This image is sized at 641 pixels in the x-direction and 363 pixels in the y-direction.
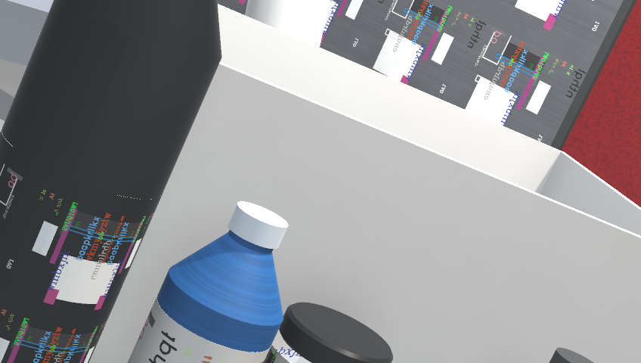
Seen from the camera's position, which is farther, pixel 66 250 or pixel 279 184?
pixel 279 184

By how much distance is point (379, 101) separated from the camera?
1.028m

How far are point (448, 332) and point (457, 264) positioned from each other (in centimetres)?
4.5

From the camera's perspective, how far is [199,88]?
2.012ft

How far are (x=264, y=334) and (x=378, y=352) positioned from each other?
7.3cm

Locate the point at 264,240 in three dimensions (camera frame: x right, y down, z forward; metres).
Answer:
(-0.029, 0.031, 0.655)

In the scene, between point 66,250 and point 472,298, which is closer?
point 66,250

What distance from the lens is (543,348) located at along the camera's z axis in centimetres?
78.8

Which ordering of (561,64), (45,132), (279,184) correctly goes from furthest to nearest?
(561,64)
(279,184)
(45,132)

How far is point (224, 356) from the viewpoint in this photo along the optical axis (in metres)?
0.649

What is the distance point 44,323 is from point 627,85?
160.2cm

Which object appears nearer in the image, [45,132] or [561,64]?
[45,132]

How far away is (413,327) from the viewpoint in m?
0.767

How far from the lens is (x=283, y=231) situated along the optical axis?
661 mm

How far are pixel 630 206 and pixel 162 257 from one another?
39.2 centimetres

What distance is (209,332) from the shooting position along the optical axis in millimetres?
644

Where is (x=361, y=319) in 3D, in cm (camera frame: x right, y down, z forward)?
(2.5, 8.5, 75.8)

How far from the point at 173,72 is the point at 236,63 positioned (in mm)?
404

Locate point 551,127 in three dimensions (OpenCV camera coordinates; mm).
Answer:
(230, -54, 1230)

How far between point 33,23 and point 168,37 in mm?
5129

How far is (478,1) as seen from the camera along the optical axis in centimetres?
128.5

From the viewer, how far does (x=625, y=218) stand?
0.936 meters

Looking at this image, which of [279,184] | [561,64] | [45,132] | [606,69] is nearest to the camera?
[45,132]
